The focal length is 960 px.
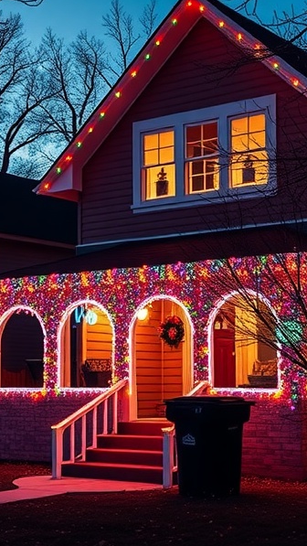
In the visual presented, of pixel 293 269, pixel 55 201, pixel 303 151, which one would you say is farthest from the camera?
pixel 55 201

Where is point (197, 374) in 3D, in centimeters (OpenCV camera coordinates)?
(70, 160, 1504)

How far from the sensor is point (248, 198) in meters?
16.6

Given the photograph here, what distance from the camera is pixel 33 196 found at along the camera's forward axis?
31.1m

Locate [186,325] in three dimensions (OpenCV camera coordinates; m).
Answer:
(0.61, 0.95, 17.42)

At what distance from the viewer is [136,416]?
15908 millimetres

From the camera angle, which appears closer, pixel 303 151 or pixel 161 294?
pixel 303 151

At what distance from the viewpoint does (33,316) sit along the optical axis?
2725 cm

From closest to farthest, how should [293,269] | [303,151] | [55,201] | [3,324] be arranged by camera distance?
[303,151] < [293,269] < [3,324] < [55,201]

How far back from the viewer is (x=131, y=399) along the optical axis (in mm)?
15877

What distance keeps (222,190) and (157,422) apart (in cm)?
430

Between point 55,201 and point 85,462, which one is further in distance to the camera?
point 55,201

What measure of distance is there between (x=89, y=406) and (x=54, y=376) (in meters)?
1.70

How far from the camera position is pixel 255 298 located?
1166 cm

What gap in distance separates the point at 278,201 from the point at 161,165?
10.0ft

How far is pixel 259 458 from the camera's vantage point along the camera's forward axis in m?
14.1

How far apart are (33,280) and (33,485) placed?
13.9 ft

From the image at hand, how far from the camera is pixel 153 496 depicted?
40.5ft

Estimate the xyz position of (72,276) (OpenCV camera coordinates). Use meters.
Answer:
(-1.36, 0.06, 16.25)

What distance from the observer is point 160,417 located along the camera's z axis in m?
17.3

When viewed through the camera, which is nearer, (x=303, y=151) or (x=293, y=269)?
(x=303, y=151)

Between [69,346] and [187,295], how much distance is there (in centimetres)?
392

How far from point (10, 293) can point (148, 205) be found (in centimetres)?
316
